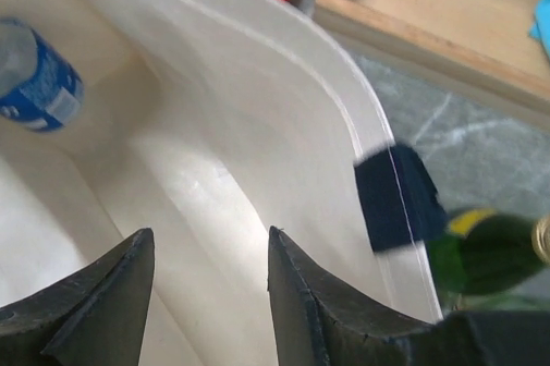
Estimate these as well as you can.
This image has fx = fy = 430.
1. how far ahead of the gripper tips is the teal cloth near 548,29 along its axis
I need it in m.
~0.290 metres
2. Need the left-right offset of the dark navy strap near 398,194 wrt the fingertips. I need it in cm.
right 6.8 centimetres
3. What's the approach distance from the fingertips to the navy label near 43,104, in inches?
~6.2 inches
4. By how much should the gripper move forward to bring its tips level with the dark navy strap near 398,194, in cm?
~1.5 centimetres
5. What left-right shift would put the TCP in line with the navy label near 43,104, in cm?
left 12.6 centimetres
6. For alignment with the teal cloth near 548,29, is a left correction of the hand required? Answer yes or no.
no
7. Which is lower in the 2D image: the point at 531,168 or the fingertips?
the fingertips
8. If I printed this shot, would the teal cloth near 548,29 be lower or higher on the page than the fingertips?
higher
